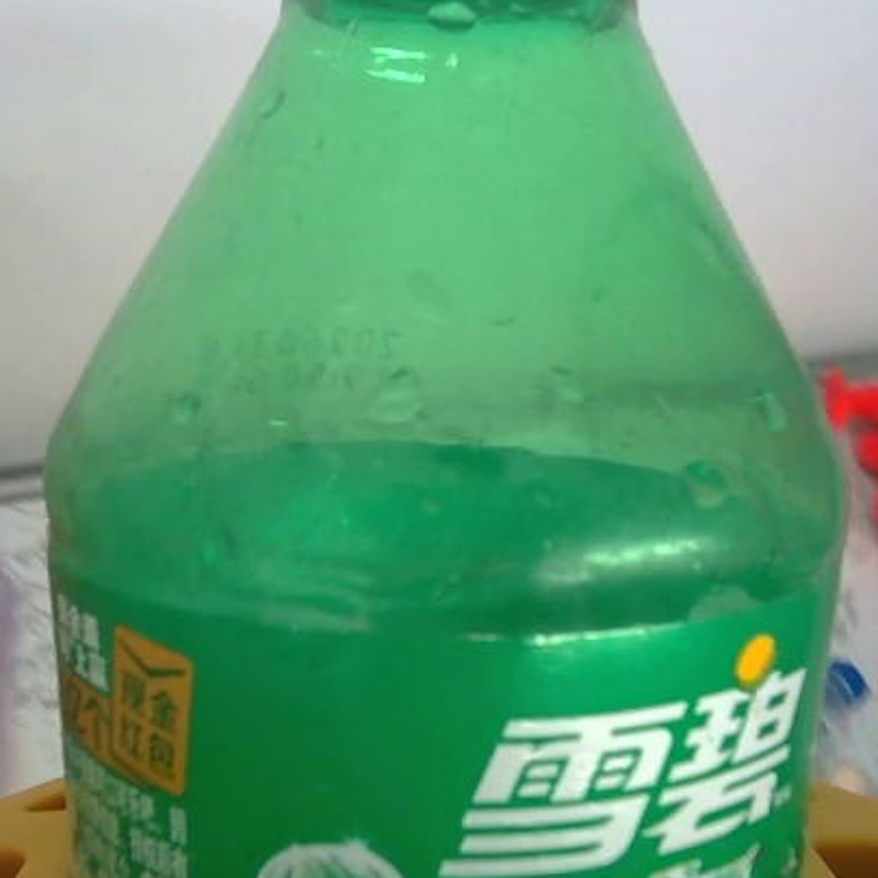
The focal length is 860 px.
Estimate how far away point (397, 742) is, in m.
0.044
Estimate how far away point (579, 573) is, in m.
0.044
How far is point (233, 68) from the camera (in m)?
0.406
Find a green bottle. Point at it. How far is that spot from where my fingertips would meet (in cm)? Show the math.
Where the fingertips would meet: pixel (417, 801), depth ≈ 9.3 cm
Green bottle: pixel (443, 614), depth ≈ 4.3 cm
Ahead = object depth - fingertip depth = 4.3 - 9.3 = -5.0 cm
Right of the fingertips ≈ 0.0 cm
Down from the fingertips ≈ -2.8 cm
Total distance = √(ahead² + right² + down²) = √((-5.0)² + 0.0² + (-2.8)²) = 5.7 cm
